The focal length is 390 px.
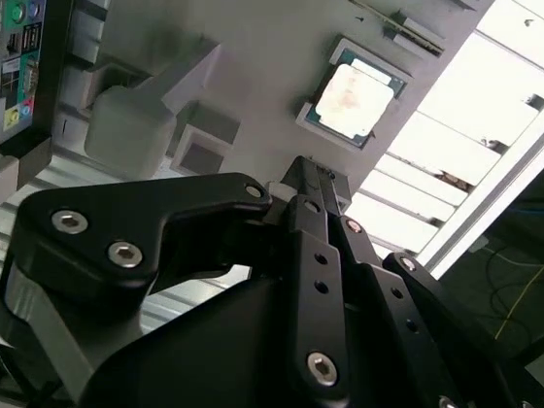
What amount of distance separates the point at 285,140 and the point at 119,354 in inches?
9.63

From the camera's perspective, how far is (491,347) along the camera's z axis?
0.314 feet

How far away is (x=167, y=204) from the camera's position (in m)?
0.093

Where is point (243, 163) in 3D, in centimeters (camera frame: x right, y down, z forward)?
(-2.3, -3.2, 30.6)

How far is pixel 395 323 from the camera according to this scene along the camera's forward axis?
0.083 meters

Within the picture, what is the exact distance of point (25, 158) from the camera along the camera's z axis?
10.58 inches

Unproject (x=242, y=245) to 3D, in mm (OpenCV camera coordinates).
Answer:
(-9, 12, 116)

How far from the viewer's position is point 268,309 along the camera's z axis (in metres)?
0.083

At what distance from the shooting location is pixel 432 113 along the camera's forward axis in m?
0.280

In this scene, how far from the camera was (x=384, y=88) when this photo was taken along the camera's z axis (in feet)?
0.829

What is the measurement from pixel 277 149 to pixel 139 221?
221 millimetres

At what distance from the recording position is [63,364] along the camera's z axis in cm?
6.9

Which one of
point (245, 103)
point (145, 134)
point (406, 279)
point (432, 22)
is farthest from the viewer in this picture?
point (245, 103)

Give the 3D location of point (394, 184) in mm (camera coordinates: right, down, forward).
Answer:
(101, -16, 314)

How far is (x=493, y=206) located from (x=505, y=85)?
0.102m

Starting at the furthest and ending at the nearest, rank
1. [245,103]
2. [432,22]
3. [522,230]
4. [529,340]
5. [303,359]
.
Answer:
1. [529,340]
2. [522,230]
3. [245,103]
4. [432,22]
5. [303,359]

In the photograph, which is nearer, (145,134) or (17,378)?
(145,134)

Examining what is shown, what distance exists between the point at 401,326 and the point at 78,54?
286 millimetres

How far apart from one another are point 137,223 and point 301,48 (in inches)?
8.30

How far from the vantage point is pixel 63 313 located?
0.229 feet

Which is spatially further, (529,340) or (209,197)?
(529,340)

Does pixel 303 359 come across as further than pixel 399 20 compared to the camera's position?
No

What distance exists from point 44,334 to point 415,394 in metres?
0.069
